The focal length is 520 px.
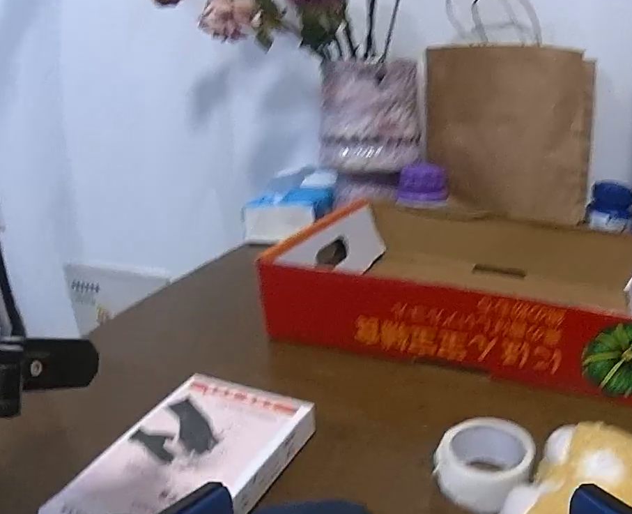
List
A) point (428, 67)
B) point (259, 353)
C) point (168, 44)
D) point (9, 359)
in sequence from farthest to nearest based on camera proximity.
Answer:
point (168, 44)
point (428, 67)
point (259, 353)
point (9, 359)

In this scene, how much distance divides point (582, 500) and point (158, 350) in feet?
1.30

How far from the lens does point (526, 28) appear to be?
1.960 ft

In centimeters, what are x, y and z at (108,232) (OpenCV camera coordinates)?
(-48.2, -7.4, 114.1)

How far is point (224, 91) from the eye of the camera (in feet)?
2.84

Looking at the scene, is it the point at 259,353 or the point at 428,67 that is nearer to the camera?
the point at 259,353

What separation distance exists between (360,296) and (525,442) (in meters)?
0.17

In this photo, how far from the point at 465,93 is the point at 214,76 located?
45.8cm

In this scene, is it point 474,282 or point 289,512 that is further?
point 474,282

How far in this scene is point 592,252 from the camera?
0.49 m

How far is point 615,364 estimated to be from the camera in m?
0.30

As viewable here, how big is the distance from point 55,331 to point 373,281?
1357 millimetres

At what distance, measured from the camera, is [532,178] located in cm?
57.6

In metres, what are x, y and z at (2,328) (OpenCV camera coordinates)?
(-1.144, 0.190, 1.618)

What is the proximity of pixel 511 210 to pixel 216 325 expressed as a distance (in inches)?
14.58

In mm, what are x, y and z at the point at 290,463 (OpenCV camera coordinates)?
(-18, 120, 289)

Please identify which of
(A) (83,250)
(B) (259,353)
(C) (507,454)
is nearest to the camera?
(C) (507,454)

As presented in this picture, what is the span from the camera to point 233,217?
93.9 centimetres

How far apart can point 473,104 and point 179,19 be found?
1.890ft

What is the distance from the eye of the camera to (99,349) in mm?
455

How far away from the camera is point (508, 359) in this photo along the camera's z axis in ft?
1.12

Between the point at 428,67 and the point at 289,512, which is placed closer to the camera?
the point at 289,512

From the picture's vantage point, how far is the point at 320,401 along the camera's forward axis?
0.35 m
